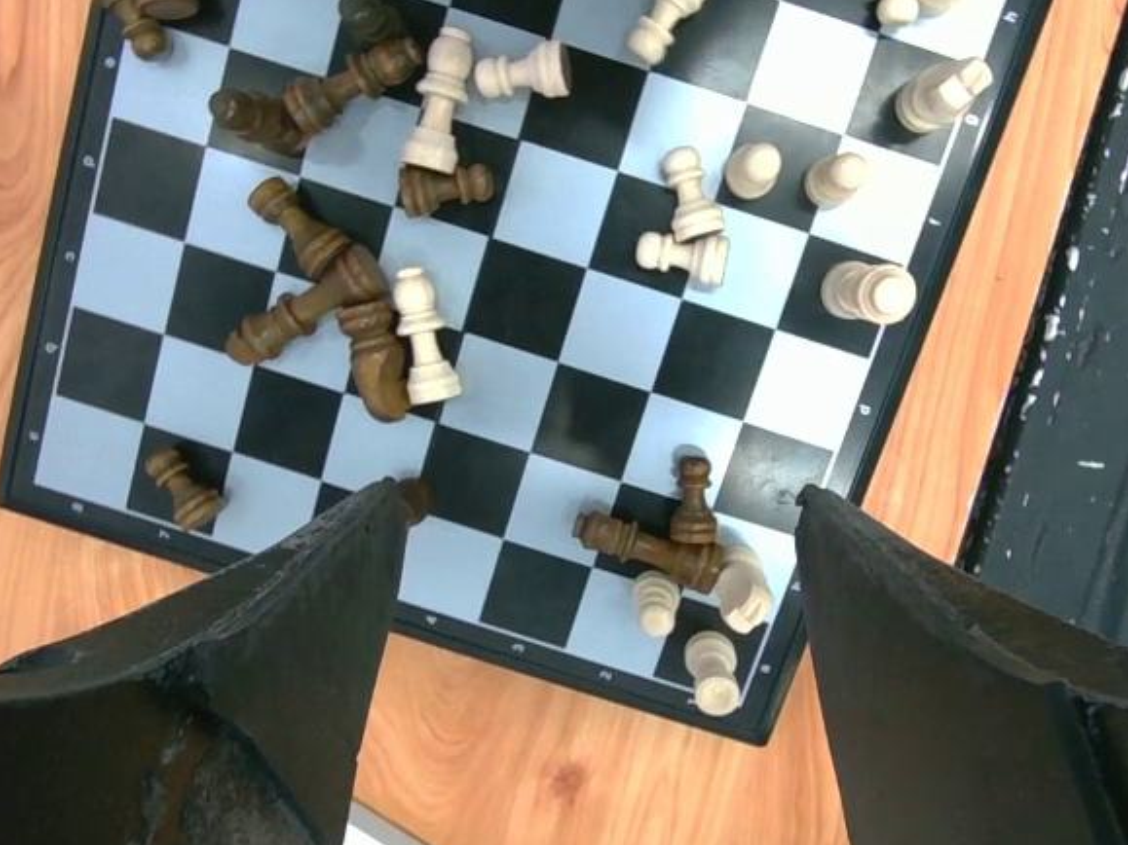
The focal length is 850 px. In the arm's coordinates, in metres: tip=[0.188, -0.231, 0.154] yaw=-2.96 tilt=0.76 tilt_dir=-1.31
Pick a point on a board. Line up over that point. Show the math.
Board: pixel (624, 367)
Spot straight below the gripper: (630, 408)
Gap right in the picture: about -0.002 m
Gap up in the picture: about 0.014 m
Picture right, in the arm's axes = (cos(yaw), sin(yaw)) = (cos(-2.96), sin(-2.96)) = (-0.984, -0.181)
Picture up, in the arm's axes = (-sin(yaw), cos(yaw)) = (0.181, -0.984)
Move = gap right * picture right + gap up * picture up = -0.002 * (-0.984, -0.181) + 0.014 * (0.181, -0.984) = (0.005, -0.013) m
Goal = tip + move = (0.188, -0.231) + (0.005, -0.013) = (0.193, -0.244) m
Length of the move = sqrt(0.005^2 + (-0.013)^2) = 0.014 m
Lined up before the move (within 0.02 m)? 0.014 < 0.02, so yes
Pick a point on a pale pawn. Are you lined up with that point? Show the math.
Pale pawn: pixel (435, 382)
Spot straight below the gripper: (630, 408)
Gap right in the picture: about -0.059 m
Gap up in the picture: about 0.009 m
Picture right, in the arm's axes = (cos(yaw), sin(yaw)) = (cos(-2.96), sin(-2.96)) = (-0.984, -0.181)
Picture up, in the arm's axes = (-sin(yaw), cos(yaw)) = (0.181, -0.984)
Move = gap right * picture right + gap up * picture up = -0.059 * (-0.984, -0.181) + 0.009 * (0.181, -0.984) = (0.060, 0.002) m
Goal = tip + move = (0.188, -0.231) + (0.060, 0.002) = (0.248, -0.229) m
Length of the move = sqrt(0.060^2 + 0.002^2) = 0.060 m
Lined up (within 0.02 m)? 0.060 >= 0.02, so no
